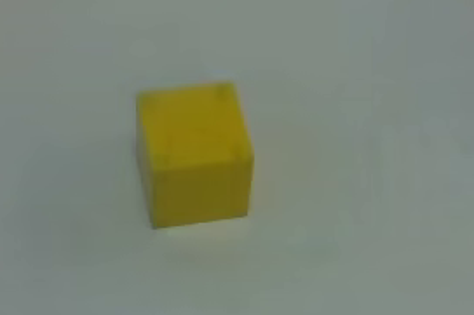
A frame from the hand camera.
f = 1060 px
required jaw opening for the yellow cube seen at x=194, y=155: 45 mm.
